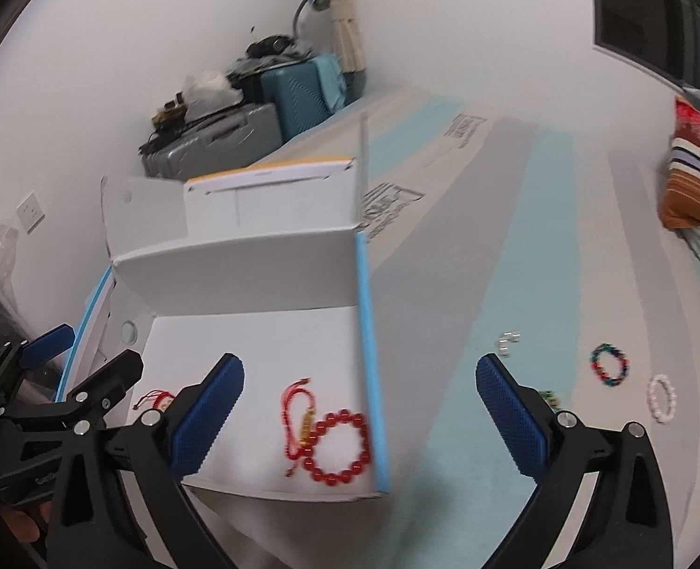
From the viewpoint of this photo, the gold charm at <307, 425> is 267 mm away.
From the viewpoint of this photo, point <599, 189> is 543 mm away.
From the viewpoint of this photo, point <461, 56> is 796 mm away.
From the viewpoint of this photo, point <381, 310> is 362 mm away.
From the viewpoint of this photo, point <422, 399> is 276 mm away.
